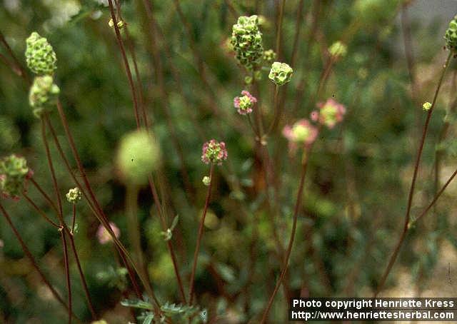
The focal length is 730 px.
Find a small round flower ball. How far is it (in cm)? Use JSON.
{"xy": [138, 157], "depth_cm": 19.9}
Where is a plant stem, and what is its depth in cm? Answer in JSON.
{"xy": [413, 183], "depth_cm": 25.8}
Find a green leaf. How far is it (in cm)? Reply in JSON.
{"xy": [136, 304], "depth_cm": 24.2}
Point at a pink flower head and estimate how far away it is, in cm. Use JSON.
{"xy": [300, 134], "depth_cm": 20.9}
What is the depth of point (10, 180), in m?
0.22
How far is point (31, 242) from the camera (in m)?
0.36
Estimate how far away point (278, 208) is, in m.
0.33
